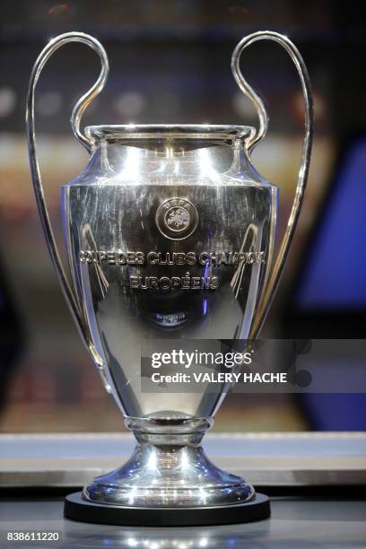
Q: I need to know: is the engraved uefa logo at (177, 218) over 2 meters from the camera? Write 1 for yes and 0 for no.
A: 1
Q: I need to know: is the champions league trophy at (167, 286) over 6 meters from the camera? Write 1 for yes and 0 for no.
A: 0
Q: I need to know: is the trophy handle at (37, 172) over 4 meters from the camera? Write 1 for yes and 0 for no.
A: 0
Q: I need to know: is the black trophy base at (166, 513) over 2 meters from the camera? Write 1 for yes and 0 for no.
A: 1
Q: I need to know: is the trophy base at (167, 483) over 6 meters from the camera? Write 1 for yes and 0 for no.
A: 0
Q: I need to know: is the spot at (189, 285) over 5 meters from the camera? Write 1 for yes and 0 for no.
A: 0
